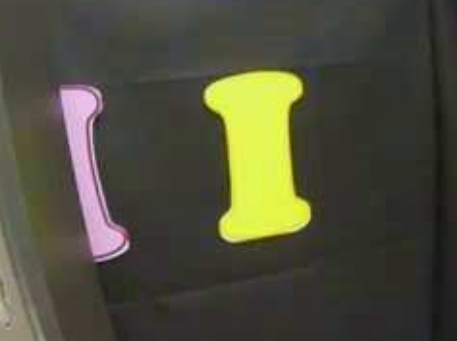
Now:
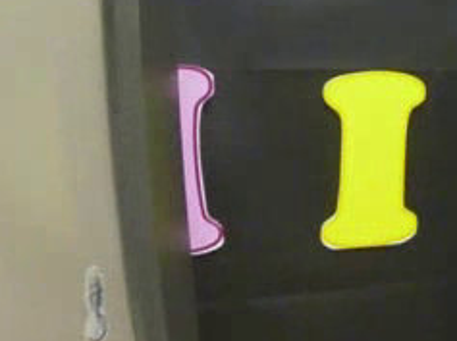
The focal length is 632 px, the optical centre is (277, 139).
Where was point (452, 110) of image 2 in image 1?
[330, 102]
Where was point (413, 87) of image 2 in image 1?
[290, 84]
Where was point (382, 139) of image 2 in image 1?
[267, 135]
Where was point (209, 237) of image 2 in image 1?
[113, 243]
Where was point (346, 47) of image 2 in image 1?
[223, 53]
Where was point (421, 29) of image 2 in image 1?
[294, 29]
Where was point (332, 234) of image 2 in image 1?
[230, 228]
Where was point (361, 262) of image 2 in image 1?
[261, 252]
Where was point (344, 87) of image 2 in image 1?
[224, 91]
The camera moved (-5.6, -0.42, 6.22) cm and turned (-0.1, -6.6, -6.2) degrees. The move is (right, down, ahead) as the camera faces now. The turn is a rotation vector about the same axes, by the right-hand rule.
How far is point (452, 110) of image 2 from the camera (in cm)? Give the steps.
Same point in image 1: (330, 102)
Lens distortion: too large to triangulate
Depth by eye ~ 93.1 cm
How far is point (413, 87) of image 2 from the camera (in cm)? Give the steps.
Same point in image 1: (290, 84)
Lens distortion: too large to triangulate
Depth by eye ~ 92.1 cm
